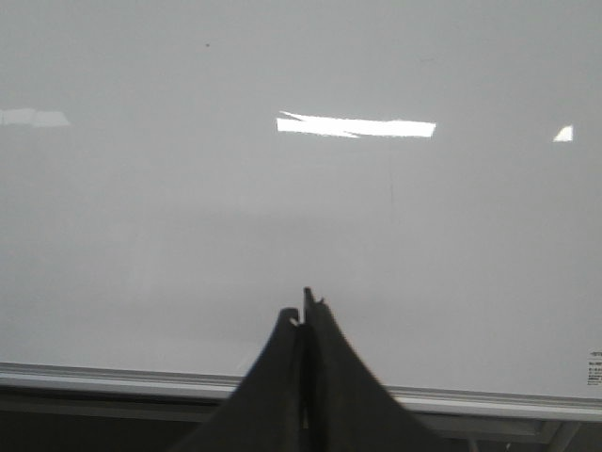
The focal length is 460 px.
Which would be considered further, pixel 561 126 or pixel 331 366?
pixel 561 126

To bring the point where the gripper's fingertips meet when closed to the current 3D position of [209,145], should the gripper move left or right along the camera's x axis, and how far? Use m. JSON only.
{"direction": "left", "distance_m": 0.070}

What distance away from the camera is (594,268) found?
35.1cm

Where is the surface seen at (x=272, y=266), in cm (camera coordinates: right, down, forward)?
(-2.0, 4.0, 35.7)

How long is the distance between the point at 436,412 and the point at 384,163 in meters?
0.200

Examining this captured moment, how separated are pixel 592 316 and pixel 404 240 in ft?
0.507

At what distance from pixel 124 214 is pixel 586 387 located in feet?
1.260

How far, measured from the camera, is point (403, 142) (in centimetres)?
34.3

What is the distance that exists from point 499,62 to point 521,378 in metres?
0.240

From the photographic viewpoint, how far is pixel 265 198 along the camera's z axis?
350mm

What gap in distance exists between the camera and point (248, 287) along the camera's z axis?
1.180 ft

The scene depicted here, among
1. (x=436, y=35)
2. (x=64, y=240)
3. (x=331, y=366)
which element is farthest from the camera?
(x=64, y=240)

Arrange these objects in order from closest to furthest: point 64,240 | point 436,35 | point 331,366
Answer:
1. point 331,366
2. point 436,35
3. point 64,240

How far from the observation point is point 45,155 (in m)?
0.355

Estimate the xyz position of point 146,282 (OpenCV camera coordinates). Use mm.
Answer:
(-118, 52, 362)

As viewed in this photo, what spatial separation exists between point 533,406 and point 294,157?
26.7 centimetres

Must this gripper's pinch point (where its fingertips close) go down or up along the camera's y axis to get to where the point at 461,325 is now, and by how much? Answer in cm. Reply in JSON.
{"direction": "down", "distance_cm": 5.3}

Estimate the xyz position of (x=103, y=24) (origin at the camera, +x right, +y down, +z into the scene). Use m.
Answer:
(-0.143, -0.140, 0.344)

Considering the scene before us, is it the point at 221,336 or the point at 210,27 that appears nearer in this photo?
the point at 210,27

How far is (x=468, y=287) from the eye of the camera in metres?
0.355

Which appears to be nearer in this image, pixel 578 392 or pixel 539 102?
pixel 539 102

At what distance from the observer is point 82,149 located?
35.3 centimetres

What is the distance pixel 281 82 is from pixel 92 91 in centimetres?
14.1

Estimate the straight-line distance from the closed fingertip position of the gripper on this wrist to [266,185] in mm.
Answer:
241

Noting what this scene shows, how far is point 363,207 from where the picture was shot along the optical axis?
34.9 centimetres

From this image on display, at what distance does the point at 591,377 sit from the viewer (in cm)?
36.4

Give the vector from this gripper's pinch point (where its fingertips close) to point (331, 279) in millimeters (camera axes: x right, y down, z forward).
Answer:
(23, 17, 240)
